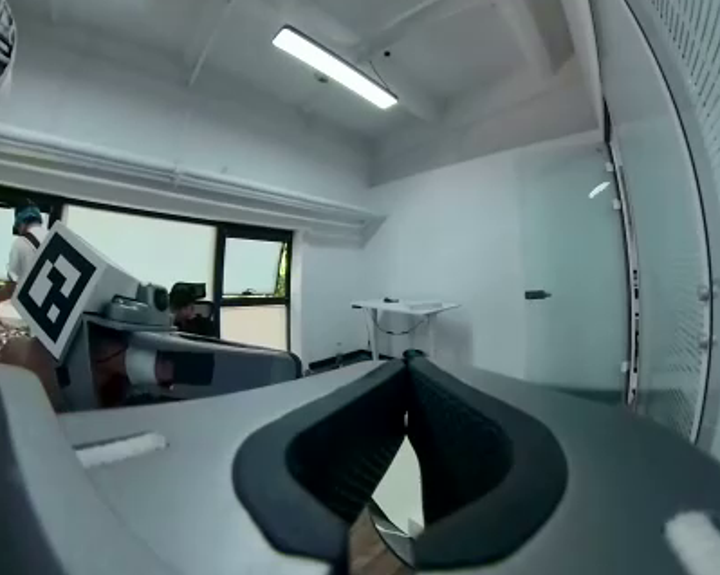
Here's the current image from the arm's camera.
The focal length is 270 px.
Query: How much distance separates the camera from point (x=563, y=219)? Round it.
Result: approximately 186 cm
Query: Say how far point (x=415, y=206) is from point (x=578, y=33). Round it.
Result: approximately 245 cm
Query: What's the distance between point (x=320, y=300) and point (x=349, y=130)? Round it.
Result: approximately 235 cm
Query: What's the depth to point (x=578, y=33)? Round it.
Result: approximately 100 cm
